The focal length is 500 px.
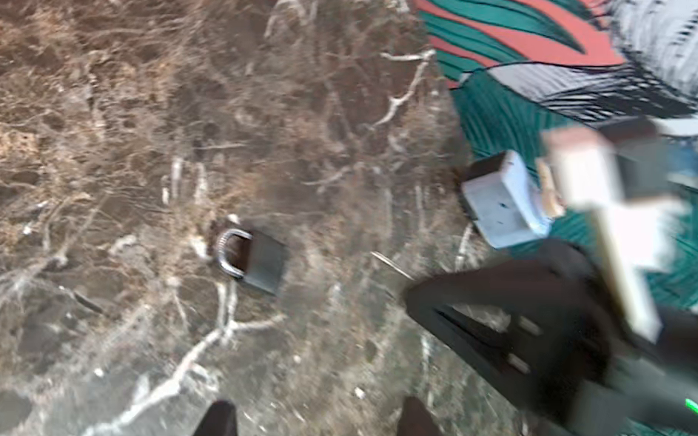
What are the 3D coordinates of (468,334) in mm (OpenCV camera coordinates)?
(63, 57, 289)

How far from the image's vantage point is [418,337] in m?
0.456

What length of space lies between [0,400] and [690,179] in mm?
640

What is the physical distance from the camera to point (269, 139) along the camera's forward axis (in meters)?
0.348

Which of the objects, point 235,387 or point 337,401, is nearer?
point 235,387

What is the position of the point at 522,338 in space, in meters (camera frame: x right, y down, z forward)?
(0.084, 0.053, 0.266)

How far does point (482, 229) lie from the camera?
564mm

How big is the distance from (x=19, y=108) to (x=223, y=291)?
0.144m

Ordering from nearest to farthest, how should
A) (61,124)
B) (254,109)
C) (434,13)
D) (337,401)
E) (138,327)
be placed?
(61,124), (138,327), (254,109), (337,401), (434,13)

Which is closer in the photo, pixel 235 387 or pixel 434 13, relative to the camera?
pixel 235 387

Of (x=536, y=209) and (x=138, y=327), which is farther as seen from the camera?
(x=536, y=209)

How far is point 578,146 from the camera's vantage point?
0.235 m

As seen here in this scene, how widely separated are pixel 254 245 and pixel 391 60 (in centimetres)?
26.7

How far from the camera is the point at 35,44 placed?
22.8cm

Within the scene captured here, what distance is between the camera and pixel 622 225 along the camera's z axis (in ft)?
0.785

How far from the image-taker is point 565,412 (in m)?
0.258

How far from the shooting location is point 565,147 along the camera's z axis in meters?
0.238

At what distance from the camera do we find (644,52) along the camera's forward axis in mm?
538

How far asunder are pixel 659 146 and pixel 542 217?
1.036 ft

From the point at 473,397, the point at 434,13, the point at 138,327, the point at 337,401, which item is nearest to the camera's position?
the point at 138,327

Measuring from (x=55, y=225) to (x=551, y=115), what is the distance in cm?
55.7

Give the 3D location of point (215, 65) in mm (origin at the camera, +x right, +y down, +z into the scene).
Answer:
(-90, -96, 316)

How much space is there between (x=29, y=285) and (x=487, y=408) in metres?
0.440
